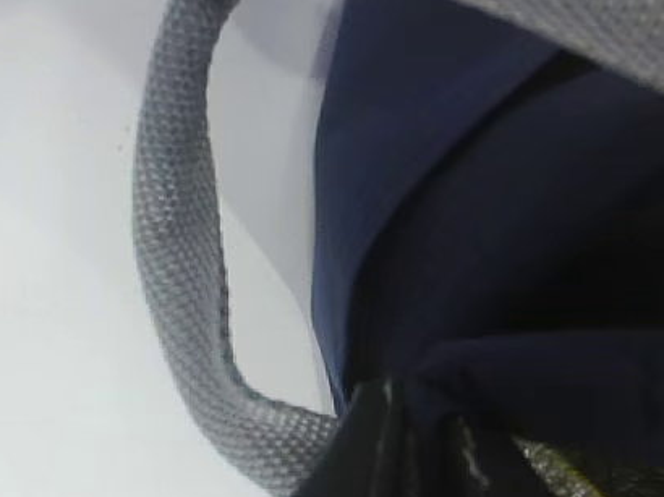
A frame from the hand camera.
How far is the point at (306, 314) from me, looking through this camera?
approximately 252 mm
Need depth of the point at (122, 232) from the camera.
approximately 225 mm
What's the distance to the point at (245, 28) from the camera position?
approximately 228 mm
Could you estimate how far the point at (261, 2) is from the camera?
approximately 228 mm
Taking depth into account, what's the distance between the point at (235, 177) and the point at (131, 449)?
approximately 83 mm
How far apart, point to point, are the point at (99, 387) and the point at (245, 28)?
approximately 108 mm
